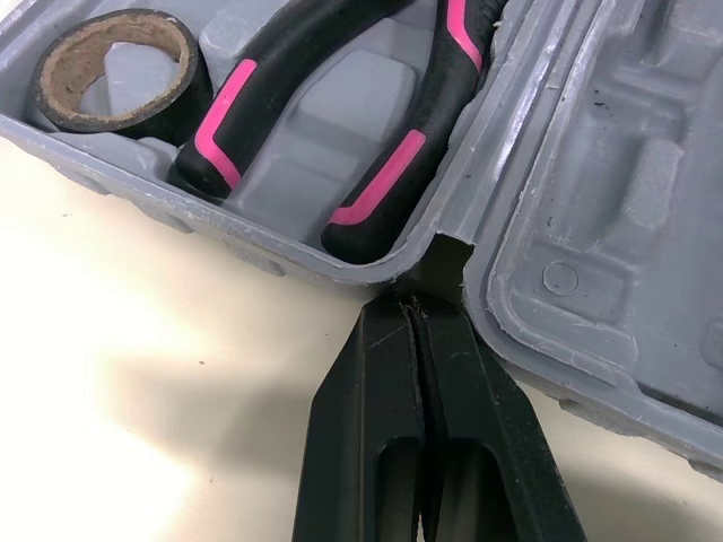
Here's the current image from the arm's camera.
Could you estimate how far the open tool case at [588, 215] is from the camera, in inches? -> 3.6 in
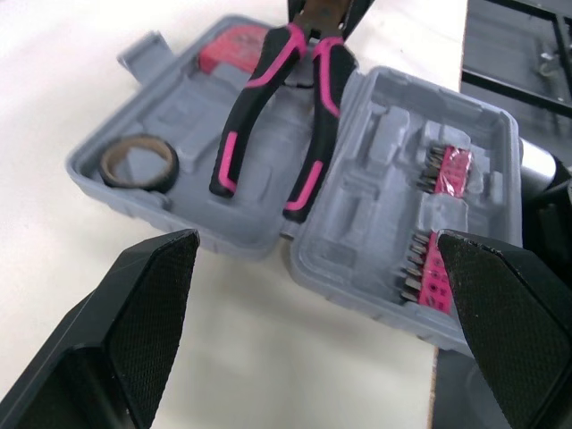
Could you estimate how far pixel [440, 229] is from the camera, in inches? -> 7.6 in
